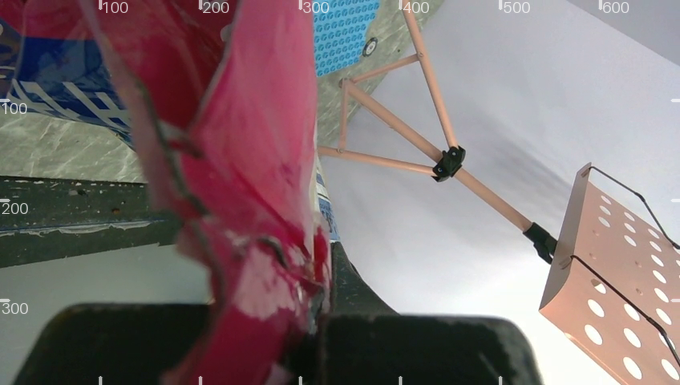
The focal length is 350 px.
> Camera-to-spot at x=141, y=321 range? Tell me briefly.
Maybe 3.3 centimeters.
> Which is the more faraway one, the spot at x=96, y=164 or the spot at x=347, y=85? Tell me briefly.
I'd go with the spot at x=347, y=85.
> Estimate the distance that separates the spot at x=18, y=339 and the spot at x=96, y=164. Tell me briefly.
Roughly 23.6 centimeters in a straight line.
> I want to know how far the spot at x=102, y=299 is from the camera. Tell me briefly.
The camera is 53.2 centimeters from the spot at x=102, y=299.
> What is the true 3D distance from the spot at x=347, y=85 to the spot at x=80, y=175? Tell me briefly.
About 40.1 centimeters, straight-line.
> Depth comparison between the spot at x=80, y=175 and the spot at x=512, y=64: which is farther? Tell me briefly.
It would be the spot at x=512, y=64.
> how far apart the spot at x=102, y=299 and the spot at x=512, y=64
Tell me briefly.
Looks like 91.0 centimeters.
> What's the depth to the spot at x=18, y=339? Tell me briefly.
Maybe 40.5 centimeters.
